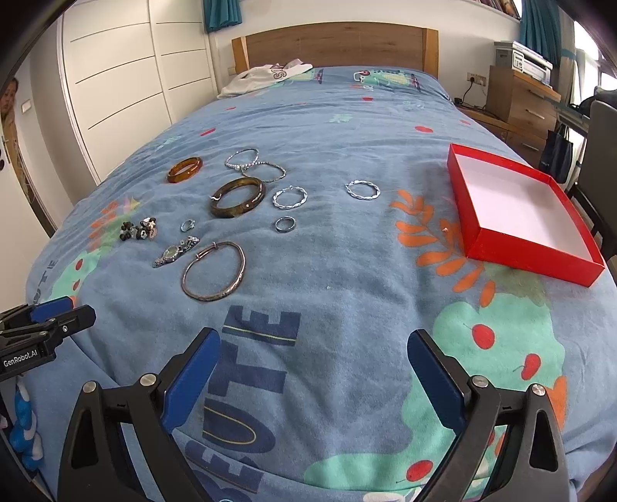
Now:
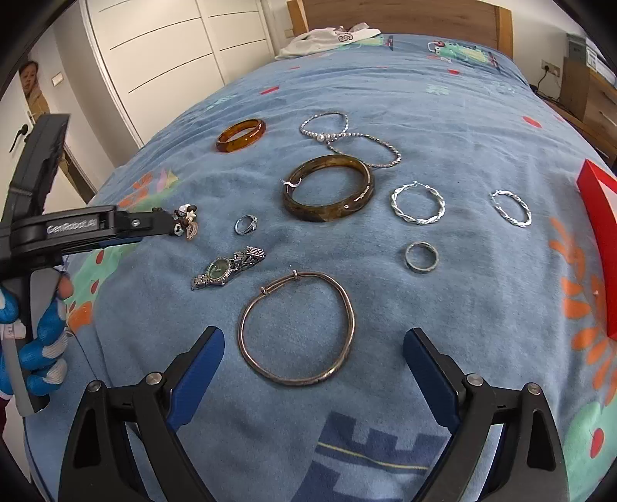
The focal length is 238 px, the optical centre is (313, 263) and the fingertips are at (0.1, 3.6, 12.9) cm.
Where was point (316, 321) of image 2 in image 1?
[225, 265]
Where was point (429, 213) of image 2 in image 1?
[295, 202]
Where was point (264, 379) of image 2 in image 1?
[195, 300]
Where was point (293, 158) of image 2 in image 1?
[218, 183]
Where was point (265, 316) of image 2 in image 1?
[197, 269]
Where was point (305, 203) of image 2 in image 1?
[222, 207]
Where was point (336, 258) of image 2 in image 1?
[237, 233]
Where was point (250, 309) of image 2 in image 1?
[189, 267]
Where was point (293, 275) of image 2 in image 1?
[213, 245]
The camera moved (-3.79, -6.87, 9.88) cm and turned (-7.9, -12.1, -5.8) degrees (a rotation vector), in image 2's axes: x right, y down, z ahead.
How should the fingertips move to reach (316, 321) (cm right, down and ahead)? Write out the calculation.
Match in image 1: (225, 265)
Lens distortion: small
Without the rotation = (225, 265) rotated by (7.9, 12.1, 5.8) degrees = (280, 227)
Parallax in y = 227 − 321 = -94 px
Pixels from centre = 227 − 263 = -36 px
Depth = (focal length × move down − pixels from centre × move ahead) ÷ parallax = (238 × (-6.87) − (-36) × 9.88) ÷ (-94) = (-1635.06 − (-355.68)) ÷ (-94) = -1279.38 ÷ (-94) = 13.6 cm
Right of the camera = (x − centre x) × depth ÷ focal length = (316 − 313) × 13.6 ÷ 238 = 0.2 cm
Down from the camera = (y − centre y) × depth ÷ focal length = (321 − 263) × 13.6 ÷ 238 = 3.3 cm
Offset = (right, down, depth) − fingertips = (0.2, 3.3, 13.6) − (0.1, 3.6, 12.9) = (0.1, -0.3, 0.7) cm
If I closed now, would that point be between the fingertips? maybe
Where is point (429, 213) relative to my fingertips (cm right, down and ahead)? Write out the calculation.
Match in image 1: (295, 202)
Lens distortion: too large to triangulate
Depth ≈ 14.9 cm
Right of the camera ≈ 8.0 cm
Down from the camera ≈ -3.5 cm
Offset = (right, down, depth) − fingertips = (8.0, -3.5, 14.9) − (0.1, 3.6, 12.9) = (7.9, -7.1, 2.0) cm
If I closed now, would that point be between the fingertips? no
